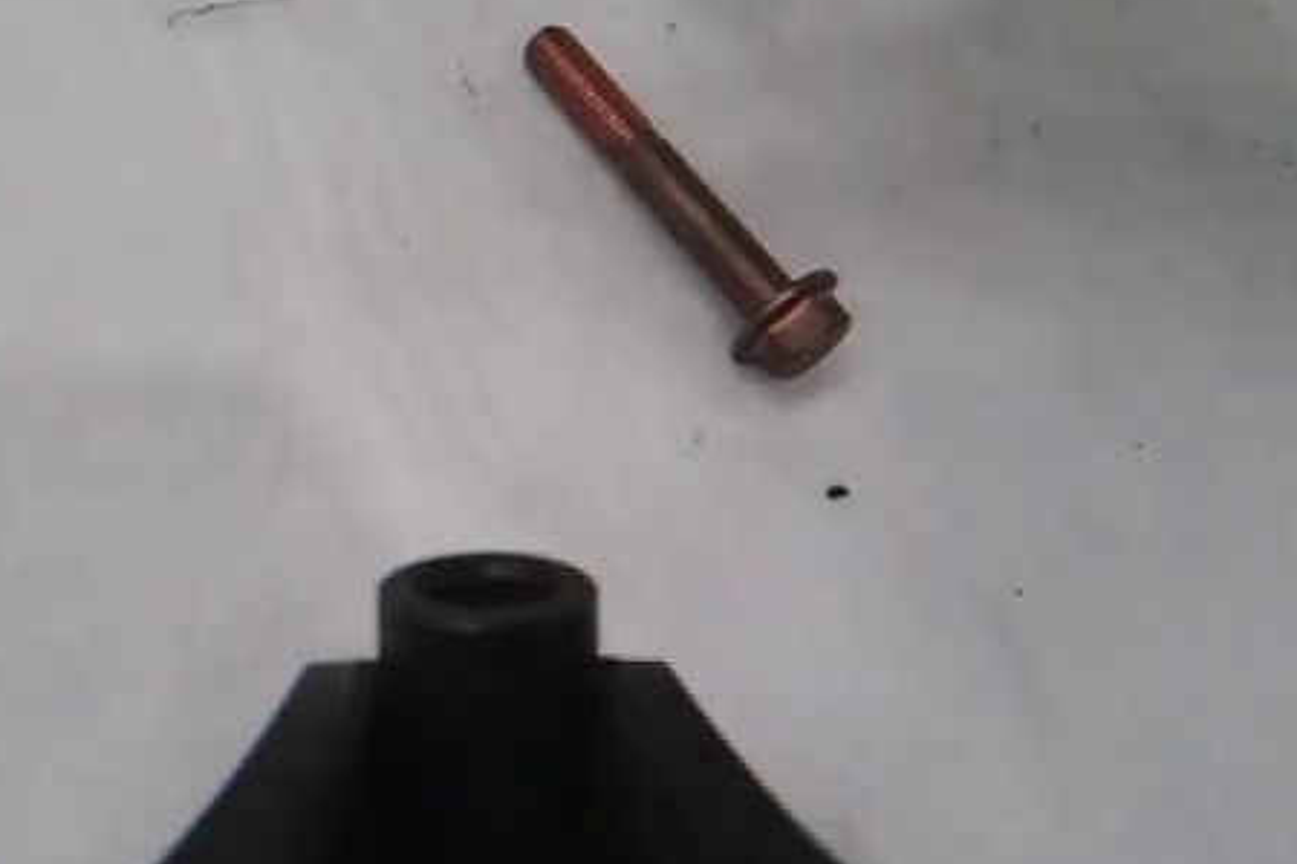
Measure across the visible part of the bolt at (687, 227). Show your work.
Real size ≈ 6.4 cm
Edges: (546, 97), (825, 354)
Size in pixels = √((825 - 546)² + (354 - 97)²) = 379 px
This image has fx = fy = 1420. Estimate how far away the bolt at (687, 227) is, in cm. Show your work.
Distance from the camera = focal length · real size / size in pixels = 1420 · 6.4 / 379 = 24.0 cm
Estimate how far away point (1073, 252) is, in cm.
25.1
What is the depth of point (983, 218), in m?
0.250
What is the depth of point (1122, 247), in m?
0.254
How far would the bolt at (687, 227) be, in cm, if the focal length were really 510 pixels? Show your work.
Distance from the camera = focal length · real size / size in pixels = 510 · 6.4 / 379 = 8.6 cm
